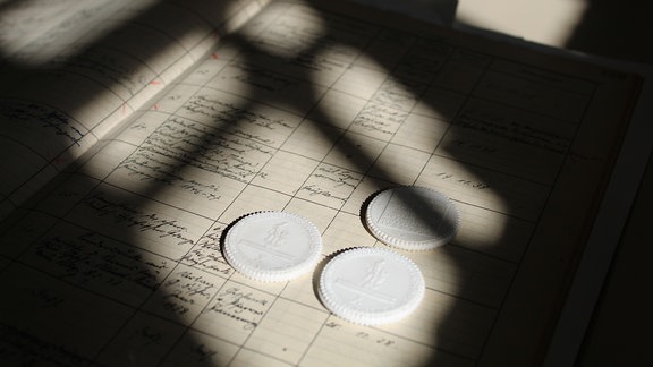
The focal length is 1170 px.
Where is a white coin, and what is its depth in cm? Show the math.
Position in the image: (371, 286)
Endpoints: (320, 284), (424, 287)
Size in pixels = √((424 - 320)² + (287 - 284)²) = 104 px
True size ≈ 3.9 cm
Distance = focal length · true size / size in pixels = 1170 · 3.9 / 104 = 43.9 cm
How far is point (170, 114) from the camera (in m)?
0.532
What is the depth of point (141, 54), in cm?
55.3
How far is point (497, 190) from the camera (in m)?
0.491
